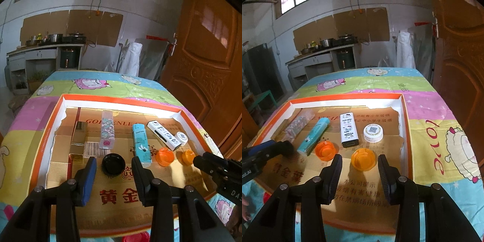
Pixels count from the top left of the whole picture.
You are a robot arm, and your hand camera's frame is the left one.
the teal box located at <141, 142> distance from lens	17.4 cm
more distant: the shallow orange-rimmed box located at <116, 100> or the kitchen counter located at <45, 50>	the kitchen counter
width across the black round lid located at <113, 164>	3.1 cm
viewer distance to the gold box located at <78, 138>	14.7 cm
camera depth of the black round lid located at <113, 164>	13.9 cm
